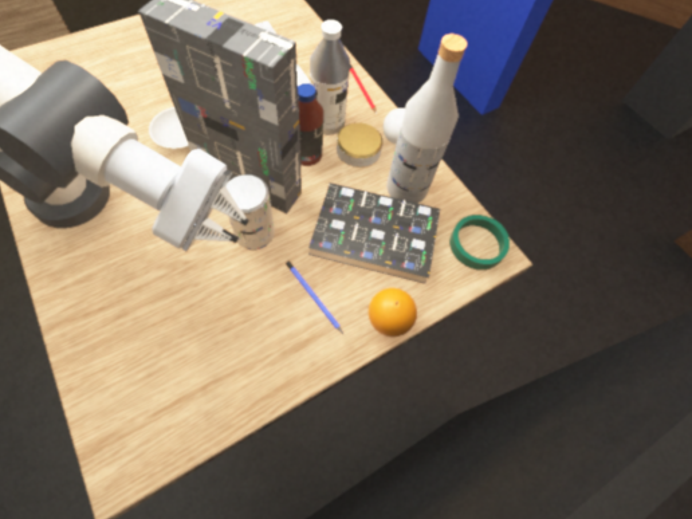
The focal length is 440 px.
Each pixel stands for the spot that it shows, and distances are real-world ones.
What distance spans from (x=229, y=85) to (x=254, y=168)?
0.519ft

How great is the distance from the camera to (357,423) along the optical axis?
4.510 ft

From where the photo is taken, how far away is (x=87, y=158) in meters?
0.446

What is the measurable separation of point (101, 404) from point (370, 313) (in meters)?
0.389

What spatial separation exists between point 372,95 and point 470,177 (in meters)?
1.051

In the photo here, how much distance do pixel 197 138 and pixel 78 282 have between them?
0.289m

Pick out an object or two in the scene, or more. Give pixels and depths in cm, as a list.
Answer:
- bottle [330,77]: 70.8 cm
- box [231,90]: 54.0 cm
- book [376,232]: 71.5 cm

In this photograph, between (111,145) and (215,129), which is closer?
(111,145)

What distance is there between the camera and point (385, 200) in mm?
745

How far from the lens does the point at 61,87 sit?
434 mm

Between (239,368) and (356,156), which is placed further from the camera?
(356,156)

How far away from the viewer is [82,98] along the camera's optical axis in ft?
1.452

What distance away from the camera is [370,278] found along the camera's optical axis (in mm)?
706

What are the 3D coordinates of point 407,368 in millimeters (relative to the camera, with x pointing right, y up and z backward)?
(200, -357, -1460)

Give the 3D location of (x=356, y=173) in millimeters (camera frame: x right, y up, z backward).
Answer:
(18, 158, -796)

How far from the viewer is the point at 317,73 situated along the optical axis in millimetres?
709

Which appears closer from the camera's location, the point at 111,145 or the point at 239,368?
the point at 111,145

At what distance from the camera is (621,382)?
0.410m
